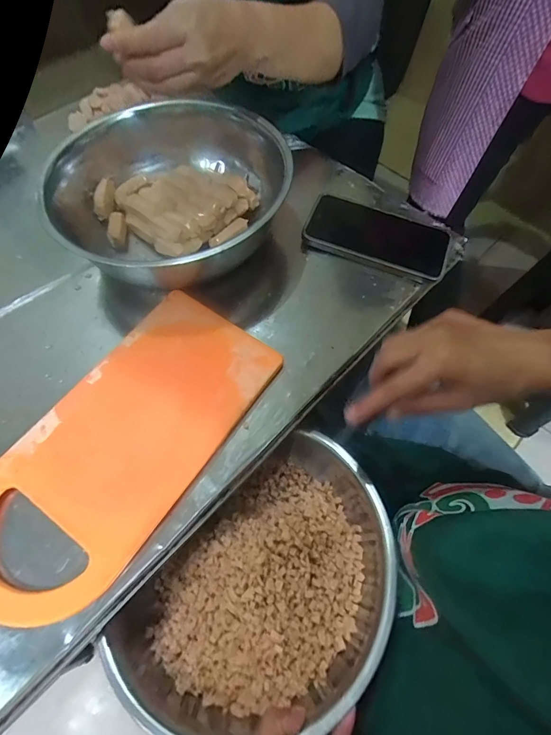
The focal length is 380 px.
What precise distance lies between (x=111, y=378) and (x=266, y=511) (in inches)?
7.94

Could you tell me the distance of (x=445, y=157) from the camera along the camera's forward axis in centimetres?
68.8

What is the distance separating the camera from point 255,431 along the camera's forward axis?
355mm

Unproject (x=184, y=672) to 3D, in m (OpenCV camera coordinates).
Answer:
(-0.076, 0.256, 0.316)

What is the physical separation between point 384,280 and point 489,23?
42.4 cm

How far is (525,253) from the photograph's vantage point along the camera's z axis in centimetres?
138.6

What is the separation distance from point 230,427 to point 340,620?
19.8 cm

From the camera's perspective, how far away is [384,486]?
0.41 metres

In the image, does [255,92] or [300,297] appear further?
[255,92]

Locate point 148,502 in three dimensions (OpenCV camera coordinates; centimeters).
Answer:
(-10.8, 11.5, 31.9)

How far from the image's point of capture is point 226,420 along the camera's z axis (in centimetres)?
34.6

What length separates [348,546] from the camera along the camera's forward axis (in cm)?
37.4

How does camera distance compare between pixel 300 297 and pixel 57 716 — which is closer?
pixel 300 297

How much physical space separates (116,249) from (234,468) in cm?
29.1

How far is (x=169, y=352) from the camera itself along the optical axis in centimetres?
36.9

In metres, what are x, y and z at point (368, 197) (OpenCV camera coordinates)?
(0.121, -0.220, 0.486)

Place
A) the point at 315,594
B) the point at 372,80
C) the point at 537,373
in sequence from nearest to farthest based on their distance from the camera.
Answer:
the point at 537,373
the point at 315,594
the point at 372,80

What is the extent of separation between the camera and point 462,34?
603 mm

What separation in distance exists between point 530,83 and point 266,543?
0.72 metres

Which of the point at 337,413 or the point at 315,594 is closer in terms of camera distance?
the point at 315,594

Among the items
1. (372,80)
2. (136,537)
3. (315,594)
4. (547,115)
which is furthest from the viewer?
(372,80)

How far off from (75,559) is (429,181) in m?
0.82

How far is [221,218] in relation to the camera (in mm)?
431
